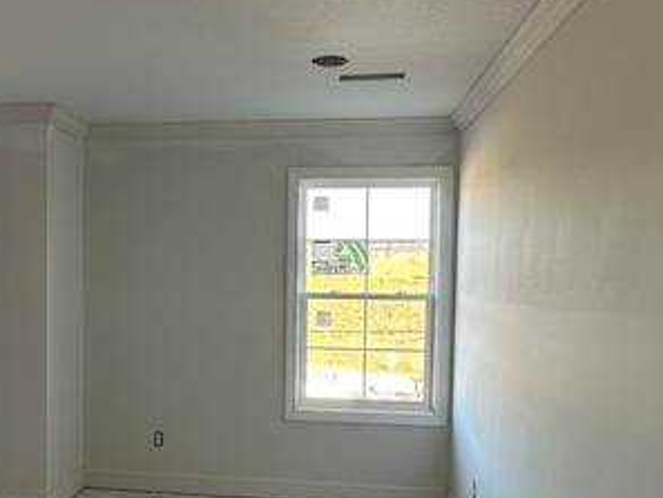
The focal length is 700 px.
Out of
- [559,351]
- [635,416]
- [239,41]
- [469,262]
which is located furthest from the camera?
[469,262]

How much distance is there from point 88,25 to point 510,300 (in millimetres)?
2062

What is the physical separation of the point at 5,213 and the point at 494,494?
307 centimetres

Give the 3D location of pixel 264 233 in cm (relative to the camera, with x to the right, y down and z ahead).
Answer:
(-45, -9, 456)

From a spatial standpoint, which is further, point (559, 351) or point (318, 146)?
point (318, 146)

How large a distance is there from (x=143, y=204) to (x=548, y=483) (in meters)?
3.08

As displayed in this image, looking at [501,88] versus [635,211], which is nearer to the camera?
[635,211]

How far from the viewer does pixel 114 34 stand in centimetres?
280

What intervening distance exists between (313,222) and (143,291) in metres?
1.22

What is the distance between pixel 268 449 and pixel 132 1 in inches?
119

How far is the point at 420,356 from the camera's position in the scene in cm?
460

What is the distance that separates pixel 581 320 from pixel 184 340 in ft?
9.52

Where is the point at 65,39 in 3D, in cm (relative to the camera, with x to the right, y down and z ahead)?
(-110, -86, 284)

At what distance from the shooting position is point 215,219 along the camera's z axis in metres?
4.55

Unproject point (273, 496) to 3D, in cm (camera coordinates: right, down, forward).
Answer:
(-39, 164, 447)

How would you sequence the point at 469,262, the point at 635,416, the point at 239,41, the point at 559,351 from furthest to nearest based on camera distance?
the point at 469,262
the point at 239,41
the point at 559,351
the point at 635,416

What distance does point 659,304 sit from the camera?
5.73ft

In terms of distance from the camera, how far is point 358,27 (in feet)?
9.25

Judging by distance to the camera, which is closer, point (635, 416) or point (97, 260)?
point (635, 416)

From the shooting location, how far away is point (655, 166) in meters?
1.82

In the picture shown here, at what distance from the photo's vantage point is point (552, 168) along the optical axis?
263cm

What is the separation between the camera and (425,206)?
15.3 feet

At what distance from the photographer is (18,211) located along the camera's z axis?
3.96 metres
